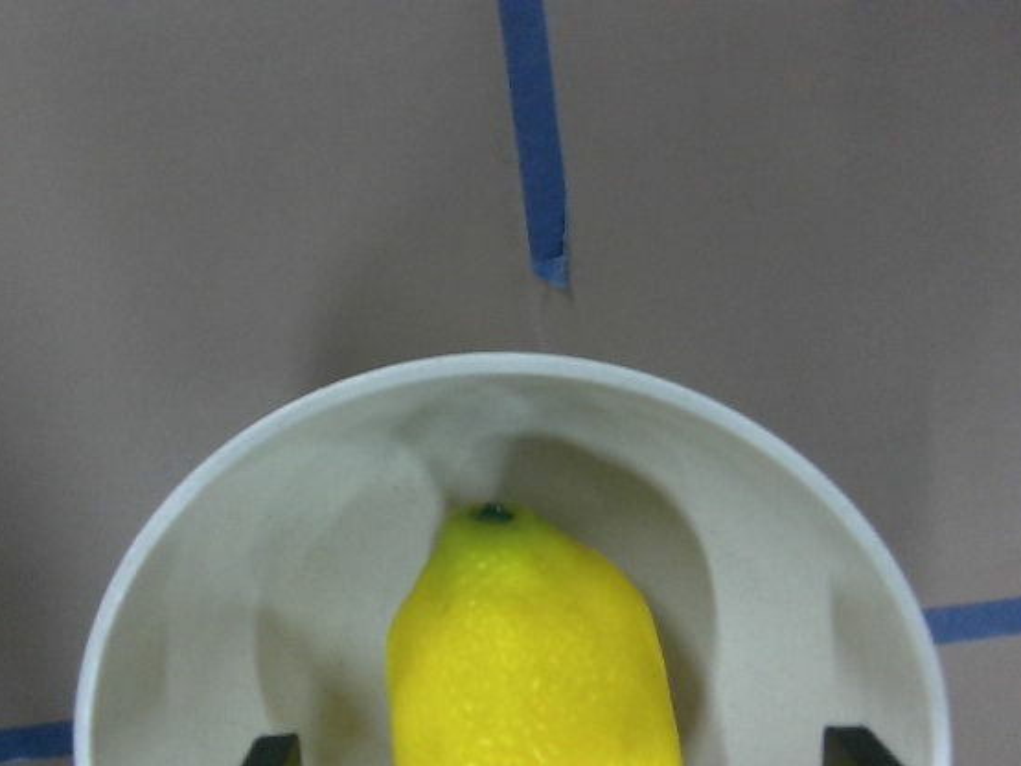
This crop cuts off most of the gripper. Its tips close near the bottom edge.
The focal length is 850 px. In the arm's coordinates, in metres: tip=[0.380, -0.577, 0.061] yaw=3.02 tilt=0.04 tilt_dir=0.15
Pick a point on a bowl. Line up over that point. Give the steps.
Bowl: at (251, 603)
Where the gripper would land: (556, 752)
Error right in the picture: about -0.068 m
Error up in the picture: about 0.019 m
Picture right, in the arm's axes = (cos(yaw), sin(yaw)) = (cos(3.02), sin(3.02)) = (-0.993, 0.121)
Picture up, in the arm's axes = (-sin(yaw), cos(yaw)) = (-0.121, -0.993)
Move = error right * picture right + error up * picture up = -0.068 * (-0.993, 0.121) + 0.019 * (-0.121, -0.993) = (0.065, -0.027) m
Target = tip + move = (0.380, -0.577) + (0.065, -0.027) = (0.445, -0.604) m
Length of the move = sqrt(0.065^2 + (-0.027)^2) = 0.070 m
Already lined up (within 0.02 m)? 0.070 >= 0.02, so no
